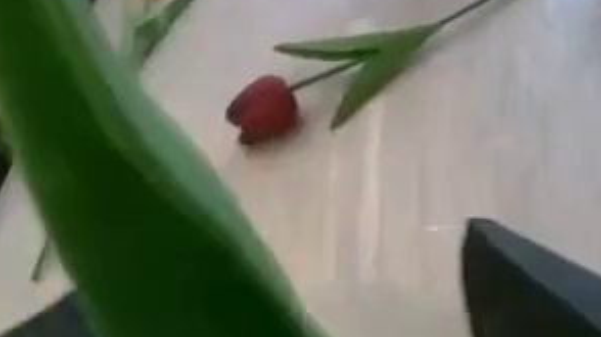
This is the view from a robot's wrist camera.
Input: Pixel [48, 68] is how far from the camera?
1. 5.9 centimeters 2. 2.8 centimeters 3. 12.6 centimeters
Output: 1. 5.9 centimeters
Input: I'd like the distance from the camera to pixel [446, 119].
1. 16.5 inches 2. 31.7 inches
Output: 1. 16.5 inches
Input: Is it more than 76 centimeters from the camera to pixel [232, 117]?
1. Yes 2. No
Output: 2. No
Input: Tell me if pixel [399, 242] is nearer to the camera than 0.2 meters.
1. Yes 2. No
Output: 2. No
